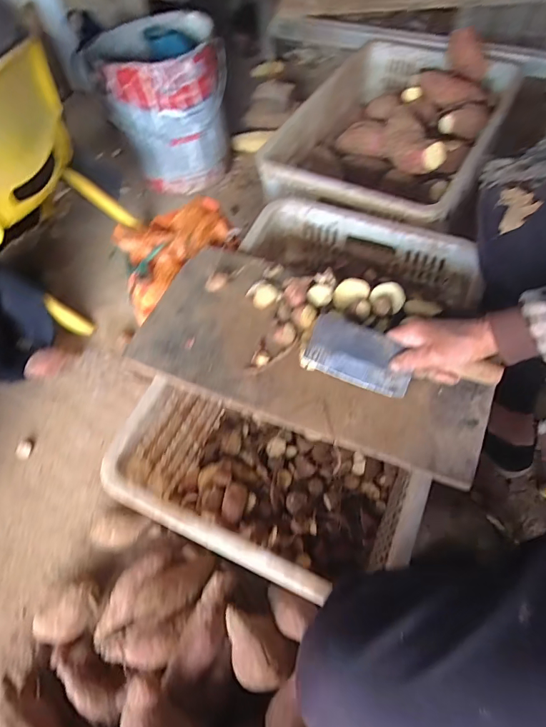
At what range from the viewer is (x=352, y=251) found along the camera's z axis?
771 millimetres

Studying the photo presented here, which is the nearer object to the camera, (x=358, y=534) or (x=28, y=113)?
(x=358, y=534)

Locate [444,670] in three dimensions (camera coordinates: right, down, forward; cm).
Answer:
(12.5, 22.4, 31.5)

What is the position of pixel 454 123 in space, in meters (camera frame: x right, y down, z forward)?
(0.340, -0.450, 0.812)

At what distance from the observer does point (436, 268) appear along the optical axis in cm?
70.0

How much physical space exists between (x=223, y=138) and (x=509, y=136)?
829mm

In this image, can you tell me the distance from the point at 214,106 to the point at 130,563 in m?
1.016

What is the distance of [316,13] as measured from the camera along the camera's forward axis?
108.0 cm

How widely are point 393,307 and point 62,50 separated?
145.2 centimetres

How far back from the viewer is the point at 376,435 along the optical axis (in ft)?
1.640

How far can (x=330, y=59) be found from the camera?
151.5 centimetres

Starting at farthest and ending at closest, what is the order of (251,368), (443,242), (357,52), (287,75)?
(287,75) > (357,52) > (443,242) > (251,368)

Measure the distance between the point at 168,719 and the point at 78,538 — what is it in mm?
334

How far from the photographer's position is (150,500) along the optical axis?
1.619 ft

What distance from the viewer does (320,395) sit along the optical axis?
528 millimetres

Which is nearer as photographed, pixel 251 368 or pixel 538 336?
pixel 538 336

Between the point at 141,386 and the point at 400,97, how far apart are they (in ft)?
2.581

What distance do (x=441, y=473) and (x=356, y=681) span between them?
0.226 m

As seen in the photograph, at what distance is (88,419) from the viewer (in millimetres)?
842

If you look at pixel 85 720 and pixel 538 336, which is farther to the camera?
pixel 85 720

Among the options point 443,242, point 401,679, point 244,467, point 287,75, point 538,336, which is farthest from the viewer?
point 287,75

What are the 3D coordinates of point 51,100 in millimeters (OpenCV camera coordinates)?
(-405, -483, 792)

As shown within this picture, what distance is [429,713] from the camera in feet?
1.000
